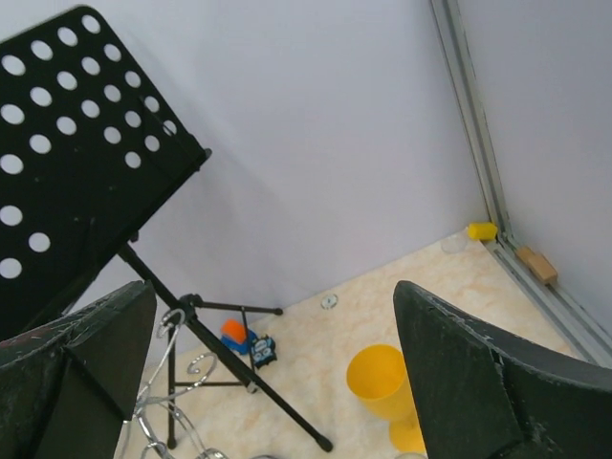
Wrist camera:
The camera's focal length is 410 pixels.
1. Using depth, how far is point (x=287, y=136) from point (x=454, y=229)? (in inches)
Around 16.6 inches, point to point.
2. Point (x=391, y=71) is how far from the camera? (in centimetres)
I'd say 71.1 centimetres.
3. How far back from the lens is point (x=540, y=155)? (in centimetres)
Close to 61.4 centimetres.
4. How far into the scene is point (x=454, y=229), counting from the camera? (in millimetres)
About 906 millimetres from the camera.
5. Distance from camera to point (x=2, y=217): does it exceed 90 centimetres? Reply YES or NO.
NO
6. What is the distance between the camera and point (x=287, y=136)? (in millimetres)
Roughly 750 millimetres.
